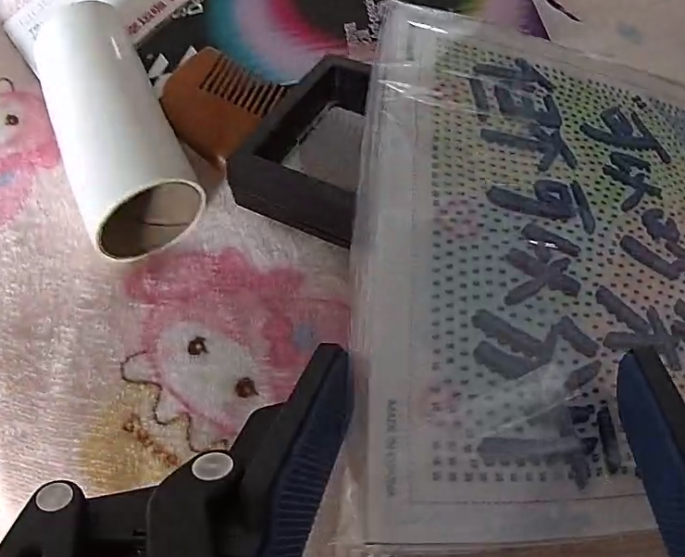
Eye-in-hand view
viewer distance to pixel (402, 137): 15.2 centimeters.
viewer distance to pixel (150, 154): 17.3 centimeters.
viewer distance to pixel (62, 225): 19.3 centimeters.
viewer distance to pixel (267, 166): 18.0 centimeters.
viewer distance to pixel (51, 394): 16.2 centimeters.
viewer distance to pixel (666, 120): 17.5 centimeters.
